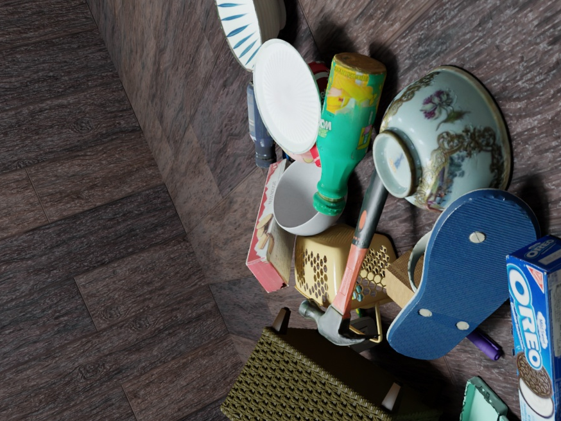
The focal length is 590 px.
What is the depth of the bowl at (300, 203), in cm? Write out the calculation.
Edges: (304, 162), (304, 236)
Real size across the view ≈ 11.8 cm
Size in pixels = 236 - 162 = 74 px
Distance from the camera = focal length * real size / size in pixels = 590 * 11.8 / 74 = 94.1 cm
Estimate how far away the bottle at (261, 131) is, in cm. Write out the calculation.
Edges: (249, 82), (267, 168)
Real size across the view ≈ 15.9 cm
Size in pixels = sqrt((267 - 249)^2 + (168 - 82)^2) = 88 px
Distance from the camera = focal length * real size / size in pixels = 590 * 15.9 / 88 = 106.6 cm
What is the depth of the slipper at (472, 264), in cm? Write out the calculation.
Edges: (502, 190), (421, 359)
Real size across the view ≈ 21.3 cm
Size in pixels = sqrt((502 - 421)^2 + (359 - 190)^2) = 187 px
Distance from the camera = focal length * real size / size in pixels = 590 * 21.3 / 187 = 67.2 cm
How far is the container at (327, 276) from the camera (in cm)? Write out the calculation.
Edges: (297, 236), (380, 341)
Real size across the view ≈ 21.5 cm
Size in pixels = sqrt((380 - 297)^2 + (341 - 236)^2) = 134 px
Distance from the camera = focal length * real size / size in pixels = 590 * 21.5 / 134 = 94.7 cm
